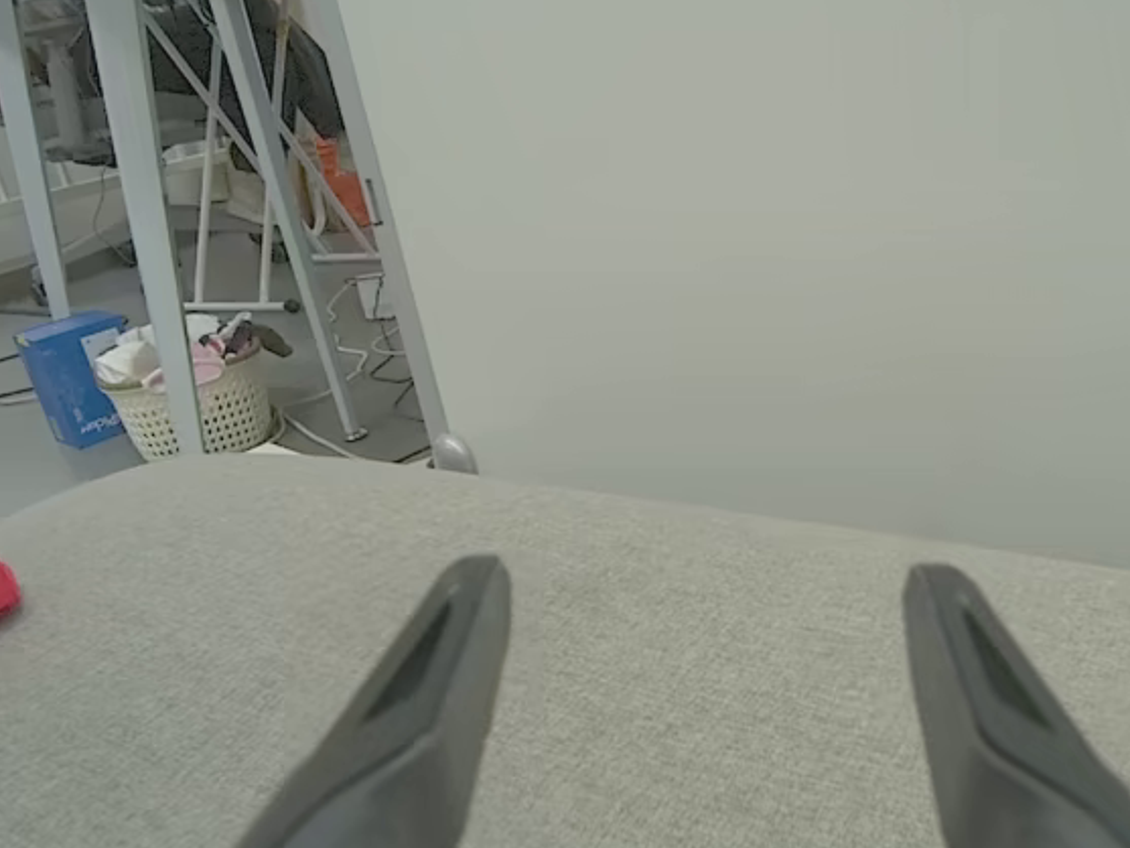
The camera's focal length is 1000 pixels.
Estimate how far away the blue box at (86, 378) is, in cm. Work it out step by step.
True size ≈ 20.6 cm
Edge pixels: (67, 318), (105, 438)
Size in pixels = √((105 − 67)² + (438 − 318)²) = 126 px
Distance from the camera = focal length × true size / size in pixels = 1000 × 20.6 / 126 = 163.5 cm
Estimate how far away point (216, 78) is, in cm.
227.9
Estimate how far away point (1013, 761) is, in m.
0.081
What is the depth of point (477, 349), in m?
0.773
